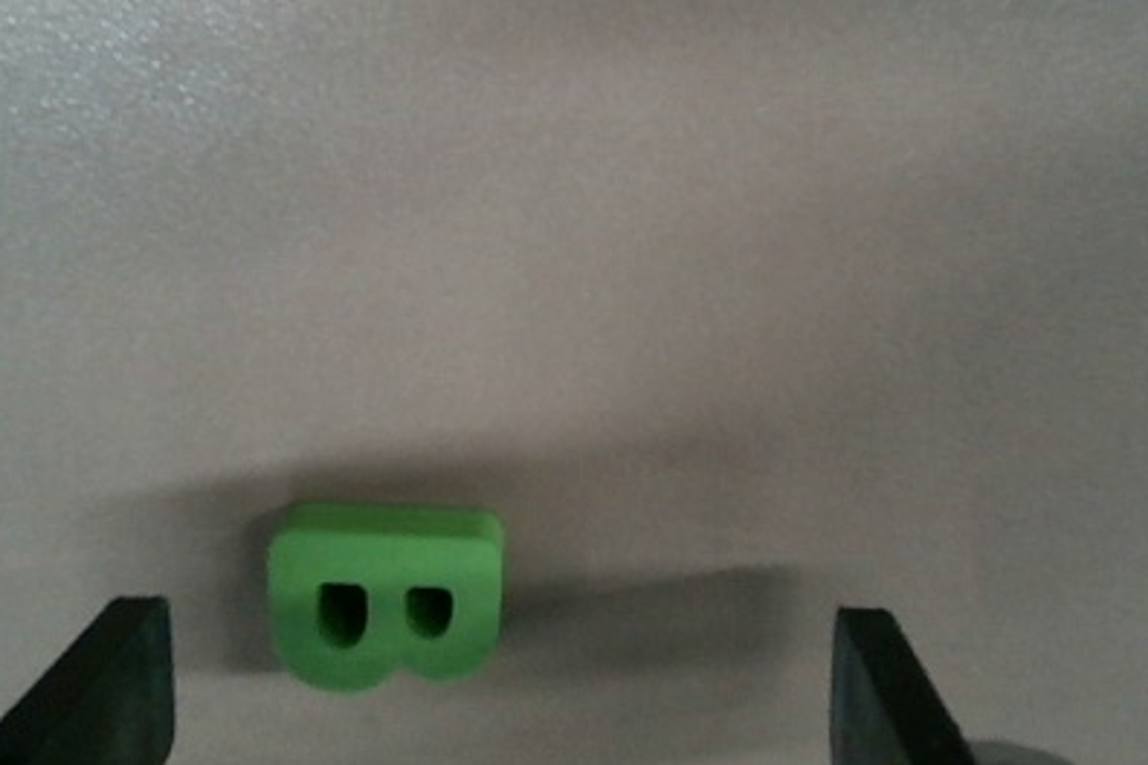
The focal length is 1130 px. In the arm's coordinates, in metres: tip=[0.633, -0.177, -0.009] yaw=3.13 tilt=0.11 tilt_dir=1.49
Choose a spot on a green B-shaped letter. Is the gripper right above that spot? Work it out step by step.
Green B-shaped letter: pixel (384, 589)
Going straight down, the gripper lands at: (504, 660)
Gap right in the picture ≈ -0.014 m
Gap up in the picture ≈ 0.019 m
Picture right, in the arm's axes = (cos(yaw), sin(yaw)) = (cos(3.13), sin(3.13)) = (-1.000, 0.012)
Picture up, in the arm's axes = (-sin(yaw), cos(yaw)) = (-0.012, -1.000)
Move = gap right * picture right + gap up * picture up = -0.014 * (-1.000, 0.012) + 0.019 * (-0.012, -1.000) = (0.014, -0.019) m
Goal = tip + move = (0.633, -0.177) + (0.014, -0.019) = (0.647, -0.196) m
Length of the move = sqrt(0.014^2 + (-0.019)^2) = 0.024 m
Lined up (within 0.02 m)? 0.024 >= 0.02, so no
